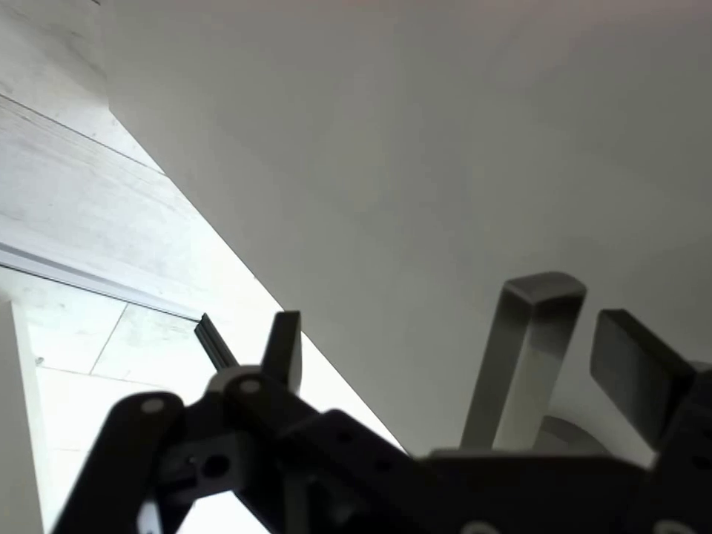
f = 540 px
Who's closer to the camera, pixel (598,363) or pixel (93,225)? Pixel (598,363).
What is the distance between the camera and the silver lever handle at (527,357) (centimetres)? ~15.1 cm.
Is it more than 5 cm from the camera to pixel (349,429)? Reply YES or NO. YES.
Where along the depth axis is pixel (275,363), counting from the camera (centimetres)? ~12.6 cm.
